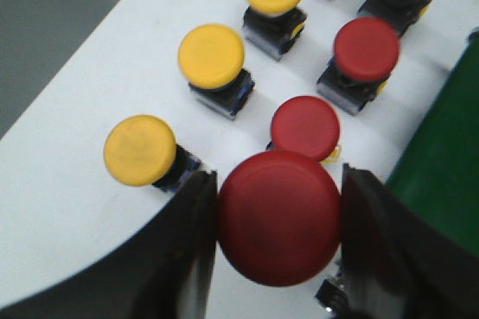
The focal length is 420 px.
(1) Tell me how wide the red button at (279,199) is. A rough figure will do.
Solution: roughly 4 centimetres
